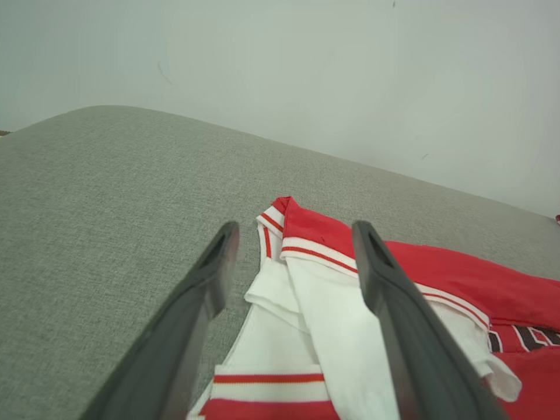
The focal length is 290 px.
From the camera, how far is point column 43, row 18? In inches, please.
Around 19.5 in.
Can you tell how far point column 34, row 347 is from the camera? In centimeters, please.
14.1 cm, roughly.
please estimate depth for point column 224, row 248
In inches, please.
3.7 in from the camera.
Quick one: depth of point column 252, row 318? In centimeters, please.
Close to 17.4 cm.
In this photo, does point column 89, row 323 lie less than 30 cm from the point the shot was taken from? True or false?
True.
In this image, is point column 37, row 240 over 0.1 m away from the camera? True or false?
True.
